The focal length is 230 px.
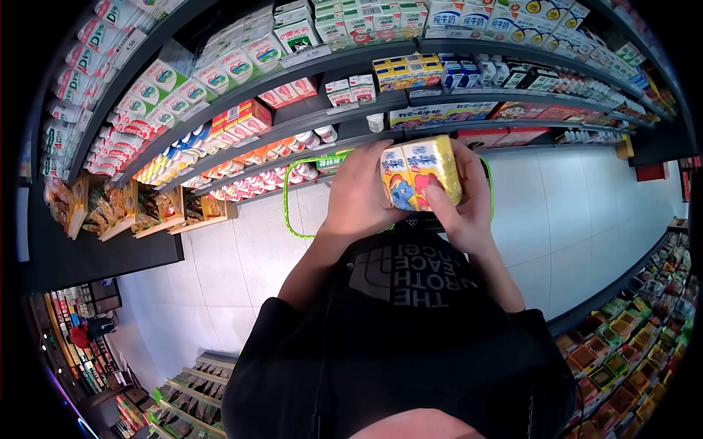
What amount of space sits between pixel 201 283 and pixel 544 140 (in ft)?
9.324

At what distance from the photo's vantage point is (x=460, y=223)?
23.5cm

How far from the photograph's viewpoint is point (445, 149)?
0.228 m

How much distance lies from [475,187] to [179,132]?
76.0 centimetres

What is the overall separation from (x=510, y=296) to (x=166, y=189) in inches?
50.89

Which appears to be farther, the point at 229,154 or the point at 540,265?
the point at 540,265

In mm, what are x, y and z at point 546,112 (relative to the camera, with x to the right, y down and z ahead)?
(846, -509, 670)

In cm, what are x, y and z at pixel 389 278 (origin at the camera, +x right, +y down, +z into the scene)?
(3.6, 7.1, 28.7)

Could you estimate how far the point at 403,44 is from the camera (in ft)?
1.132

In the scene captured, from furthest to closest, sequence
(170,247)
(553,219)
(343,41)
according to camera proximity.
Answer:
(170,247), (553,219), (343,41)

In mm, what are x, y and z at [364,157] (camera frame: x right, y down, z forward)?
(3, -84, 280)

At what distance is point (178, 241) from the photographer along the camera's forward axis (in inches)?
57.26

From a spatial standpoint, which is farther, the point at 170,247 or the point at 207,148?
the point at 170,247

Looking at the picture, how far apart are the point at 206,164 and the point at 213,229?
3.180 feet

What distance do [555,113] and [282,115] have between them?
3.926ft

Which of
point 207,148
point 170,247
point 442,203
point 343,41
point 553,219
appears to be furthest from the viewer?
point 170,247

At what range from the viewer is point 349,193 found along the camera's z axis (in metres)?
0.287

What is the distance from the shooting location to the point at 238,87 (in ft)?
1.269

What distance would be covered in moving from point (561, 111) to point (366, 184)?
3.635 feet

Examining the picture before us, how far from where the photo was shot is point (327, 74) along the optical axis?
0.629 metres

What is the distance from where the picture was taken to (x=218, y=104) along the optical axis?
16.45 inches

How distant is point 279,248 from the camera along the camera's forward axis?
1.445 metres
